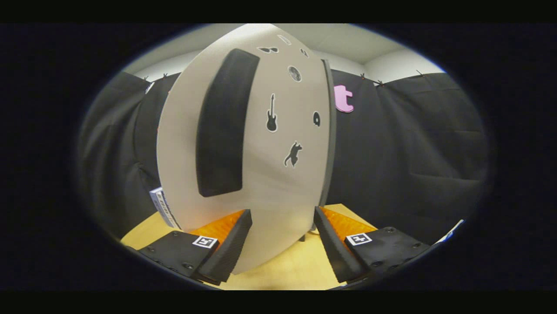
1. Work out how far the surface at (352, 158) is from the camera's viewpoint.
Roughly 960 mm.
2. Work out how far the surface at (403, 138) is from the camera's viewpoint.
Roughly 843 mm.
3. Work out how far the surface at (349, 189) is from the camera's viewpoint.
Roughly 978 mm.
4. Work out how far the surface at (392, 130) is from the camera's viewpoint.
Roughly 934 mm.
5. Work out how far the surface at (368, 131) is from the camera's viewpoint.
Roughly 957 mm.
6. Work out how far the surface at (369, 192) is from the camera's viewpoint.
Roughly 976 mm.
